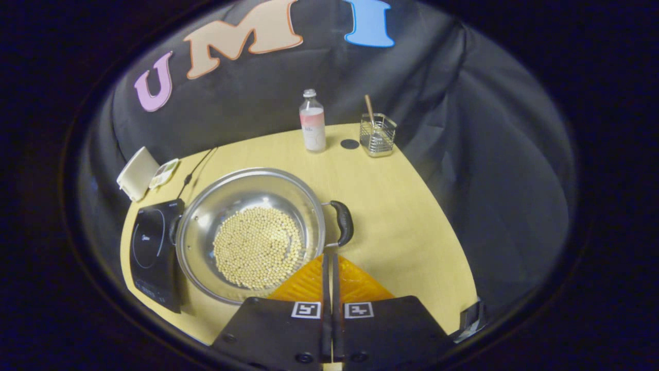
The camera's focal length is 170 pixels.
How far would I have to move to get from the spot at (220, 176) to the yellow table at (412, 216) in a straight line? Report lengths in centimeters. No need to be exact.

About 53 centimetres.

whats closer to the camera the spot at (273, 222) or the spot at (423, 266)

The spot at (423, 266).

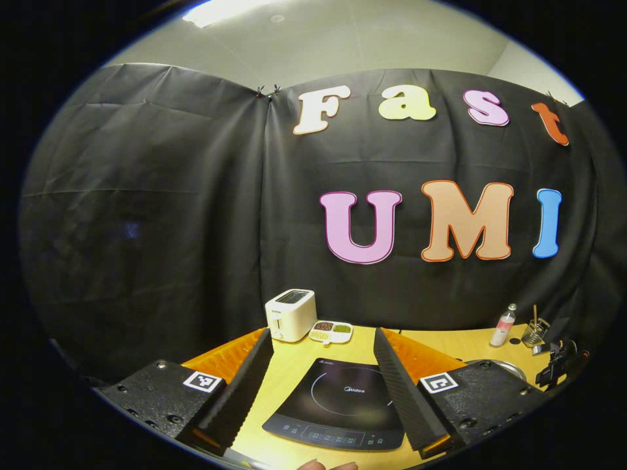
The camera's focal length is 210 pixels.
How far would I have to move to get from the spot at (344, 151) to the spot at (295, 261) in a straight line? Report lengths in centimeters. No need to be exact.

About 55 centimetres.

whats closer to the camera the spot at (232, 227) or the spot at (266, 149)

The spot at (232, 227).

